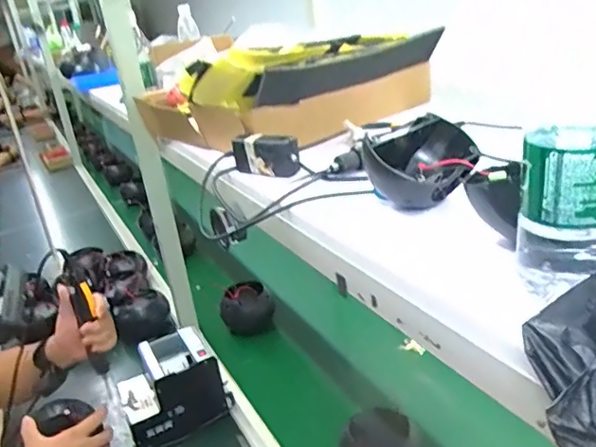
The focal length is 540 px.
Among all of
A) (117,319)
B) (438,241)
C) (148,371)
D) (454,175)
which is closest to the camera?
(454,175)

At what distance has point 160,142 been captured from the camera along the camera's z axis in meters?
1.081

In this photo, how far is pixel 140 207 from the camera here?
1.976 m

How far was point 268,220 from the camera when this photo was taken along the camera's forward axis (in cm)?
63.0

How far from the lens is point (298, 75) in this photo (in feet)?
2.500

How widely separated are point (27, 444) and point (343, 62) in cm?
77.6

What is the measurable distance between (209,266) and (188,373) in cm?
73.8

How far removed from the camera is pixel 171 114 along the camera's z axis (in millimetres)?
947

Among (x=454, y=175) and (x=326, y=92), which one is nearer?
(x=454, y=175)

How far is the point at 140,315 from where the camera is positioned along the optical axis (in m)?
1.292

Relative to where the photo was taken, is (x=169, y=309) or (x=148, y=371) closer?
(x=148, y=371)

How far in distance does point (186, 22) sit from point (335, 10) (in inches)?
17.53

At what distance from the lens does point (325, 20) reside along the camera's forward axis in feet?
3.834

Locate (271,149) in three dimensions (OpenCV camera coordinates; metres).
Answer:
(-0.034, -0.096, 0.697)

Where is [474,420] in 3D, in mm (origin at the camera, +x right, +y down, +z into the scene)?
(366, 410, 1121)

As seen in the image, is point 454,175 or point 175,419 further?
point 175,419

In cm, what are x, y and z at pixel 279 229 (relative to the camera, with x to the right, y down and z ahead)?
(-2.1, 0.7, 64.4)

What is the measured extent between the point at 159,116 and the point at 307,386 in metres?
0.736

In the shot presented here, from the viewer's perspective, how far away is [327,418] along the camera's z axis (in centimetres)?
131.7

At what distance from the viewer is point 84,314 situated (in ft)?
3.069

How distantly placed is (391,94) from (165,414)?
682 millimetres

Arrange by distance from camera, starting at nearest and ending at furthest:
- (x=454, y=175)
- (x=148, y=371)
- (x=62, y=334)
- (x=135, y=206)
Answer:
(x=454, y=175) → (x=62, y=334) → (x=148, y=371) → (x=135, y=206)

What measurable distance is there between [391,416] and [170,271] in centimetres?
76.6
